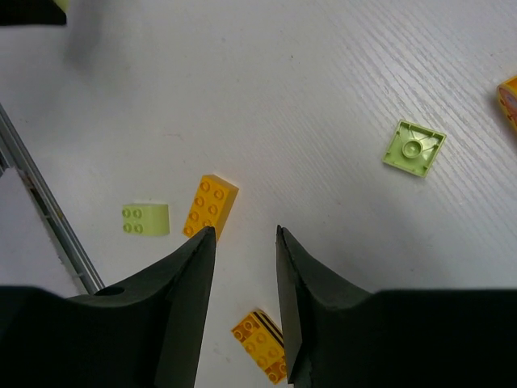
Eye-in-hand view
Question: If the box drawn around the orange lego near column 216, row 194 is expanded until it covers the lime green lego near column 415, row 145 too, which vertical edge of the box stays where it was, the right or left one?
Answer: left

Question: Would the centre of the photo get closer to the lime green lego near column 415, row 145 if the lime green lego near column 415, row 145 were nudged slightly rightward?
Answer: no

